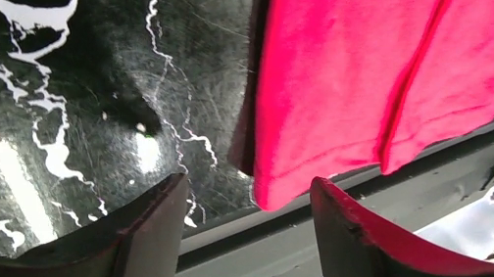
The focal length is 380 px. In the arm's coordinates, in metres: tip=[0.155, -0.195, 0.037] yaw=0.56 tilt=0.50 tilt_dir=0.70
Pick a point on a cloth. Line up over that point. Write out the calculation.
Cloth: at (414, 8)
Spot straight below the gripper: (216, 137)
Error right in the image ≈ 0.091 m
Error up in the image ≈ 0.043 m
Image right, in the arm's axes = (cos(yaw), sin(yaw)) = (cos(0.56), sin(0.56)) = (0.847, 0.531)
Image up, in the arm's axes = (-sin(yaw), cos(yaw)) = (-0.531, 0.847)
Move = error right × image right + error up × image up = 0.091 × (0.847, 0.531) + 0.043 × (-0.531, 0.847) = (0.054, 0.085) m
Goal = tip + move = (0.155, -0.195) + (0.054, 0.085) = (0.209, -0.110) m
Distance to move = √(0.054² + 0.085²) = 0.101 m
Lined up to begin with (within 0.02 m)? 0.101 ≥ 0.02, so no
